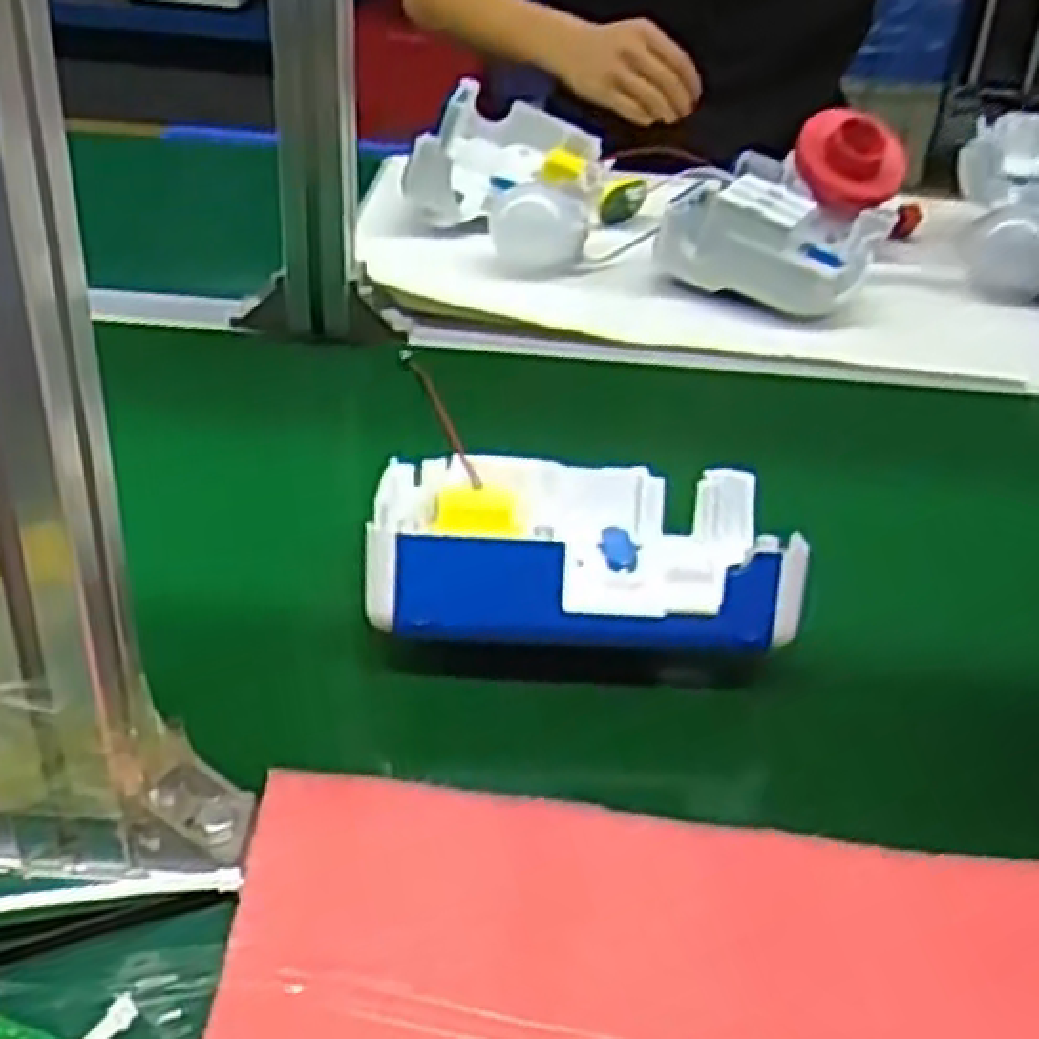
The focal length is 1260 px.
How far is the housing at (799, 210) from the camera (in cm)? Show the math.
Edge pixels: (660, 221), (907, 221)
Actual span ≈ 19.0 cm
Span in pixels = 907 - 660 = 247 px
Distance = focal length · actual span / span in pixels = 1260 · 19.0 / 247 = 96.9 cm
